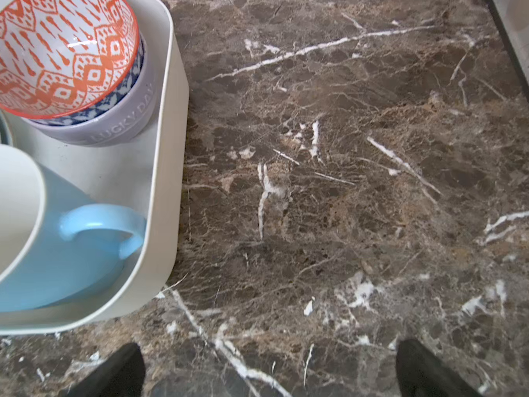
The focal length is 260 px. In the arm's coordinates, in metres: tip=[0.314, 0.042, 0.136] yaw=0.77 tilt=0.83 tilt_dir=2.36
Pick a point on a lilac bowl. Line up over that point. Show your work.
Lilac bowl: at (123, 123)
Where the gripper would land: (272, 331)
Gap right in the image ~ -0.120 m
Gap up in the image ~ 0.148 m
Image right, in the arm's axes = (cos(yaw), sin(yaw)) = (cos(0.77), sin(0.77)) = (0.718, 0.696)
Image up, in the arm's axes = (-sin(yaw), cos(yaw)) = (-0.696, 0.718)
Move = gap right * image right + gap up * image up = -0.120 * (0.718, 0.696) + 0.148 * (-0.696, 0.718) = (-0.189, 0.023) m
New position = tip + move = (0.314, 0.042) + (-0.189, 0.023) = (0.125, 0.065) m
Distance to move = sqrt((-0.189)**2 + 0.023**2) = 0.190 m
Lined up already (within 0.02 m)? 0.190 >= 0.02, so no
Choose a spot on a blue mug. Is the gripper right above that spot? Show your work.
Blue mug: at (58, 249)
Where the gripper would land: (272, 331)
Gap right in the image ~ -0.111 m
Gap up in the image ~ 0.042 m
Image right, in the arm's axes = (cos(yaw), sin(yaw)) = (cos(0.77), sin(0.77)) = (0.718, 0.696)
Image up, in the arm's axes = (-sin(yaw), cos(yaw)) = (-0.696, 0.718)
Move = gap right * image right + gap up * image up = -0.111 * (0.718, 0.696) + 0.042 * (-0.696, 0.718) = (-0.109, -0.047) m
New position = tip + move = (0.314, 0.042) + (-0.109, -0.047) = (0.205, -0.005) m
Distance to move = sqrt((-0.109)**2 + (-0.047)**2) = 0.119 m
Lined up (within 0.02 m)? 0.119 >= 0.02, so no
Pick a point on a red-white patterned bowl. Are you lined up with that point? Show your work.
Red-white patterned bowl: at (58, 47)
Where the gripper would land: (272, 331)
Gap right in the image ~ -0.189 m
Gap up in the image ~ 0.221 m
Image right, in the arm's axes = (cos(yaw), sin(yaw)) = (cos(0.77), sin(0.77)) = (0.718, 0.696)
Image up, in the arm's axes = (-sin(yaw), cos(yaw)) = (-0.696, 0.718)
Move = gap right * image right + gap up * image up = -0.189 * (0.718, 0.696) + 0.221 * (-0.696, 0.718) = (-0.290, 0.027) m
New position = tip + move = (0.314, 0.042) + (-0.290, 0.027) = (0.024, 0.069) m
Distance to move = sqrt((-0.290)**2 + 0.027**2) = 0.291 m
Lined up (within 0.02 m)? 0.291 >= 0.02, so no
